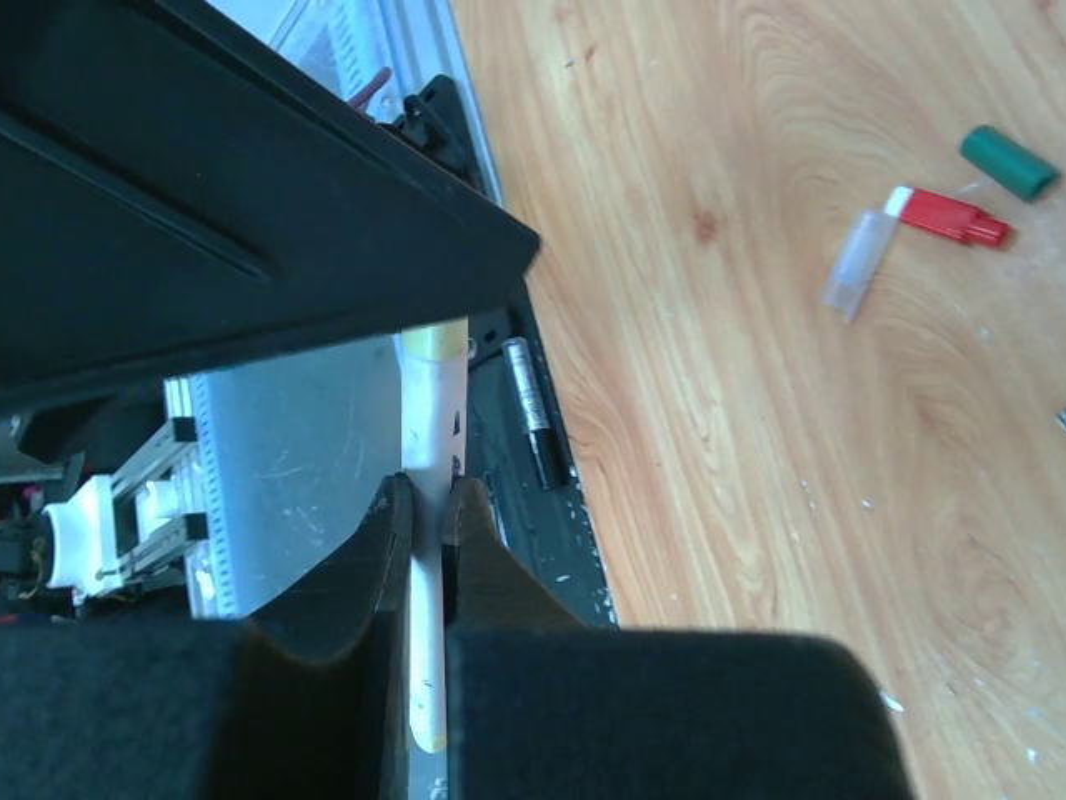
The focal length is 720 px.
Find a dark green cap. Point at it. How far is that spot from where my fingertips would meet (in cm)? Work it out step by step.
Where the fingertips would meet: pixel (438, 490), depth ≈ 14.9 cm
Dark green cap: pixel (991, 150), depth ≈ 24.8 cm
Forward = object depth − fingertip depth = 24.8 − 14.9 = 9.9 cm
Right of the fingertips ≈ 18.9 cm
Down from the fingertips ≈ -10.5 cm
Total distance = √(forward² + right² + down²) = √(9.9² + 18.9² + (-10.5)²) = 23.8 cm
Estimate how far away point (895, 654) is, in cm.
27.5
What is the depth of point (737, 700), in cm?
3.1
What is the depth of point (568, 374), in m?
0.40
